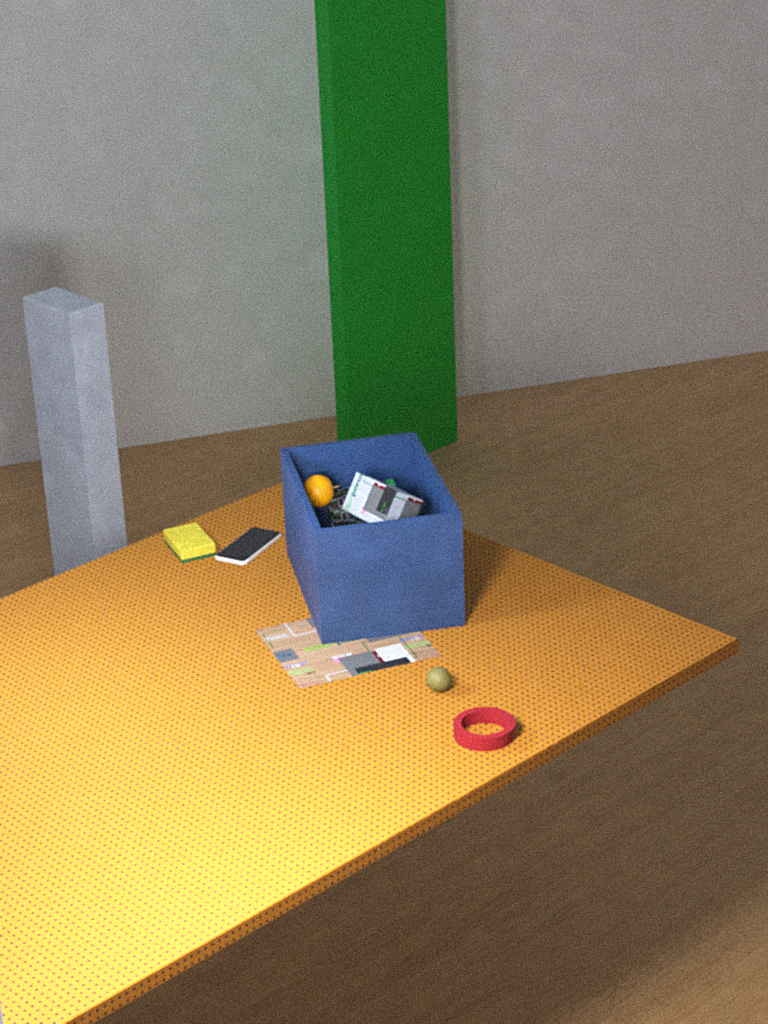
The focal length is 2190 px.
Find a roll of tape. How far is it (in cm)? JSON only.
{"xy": [487, 739], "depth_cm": 351.4}
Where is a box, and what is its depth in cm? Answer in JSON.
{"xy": [380, 500], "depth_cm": 392.1}
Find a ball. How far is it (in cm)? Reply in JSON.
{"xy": [438, 679], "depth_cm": 367.7}
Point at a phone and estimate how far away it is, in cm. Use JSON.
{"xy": [248, 546], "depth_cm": 422.3}
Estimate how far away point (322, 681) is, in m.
3.749
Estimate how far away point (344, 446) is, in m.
4.126
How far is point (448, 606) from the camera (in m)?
3.890
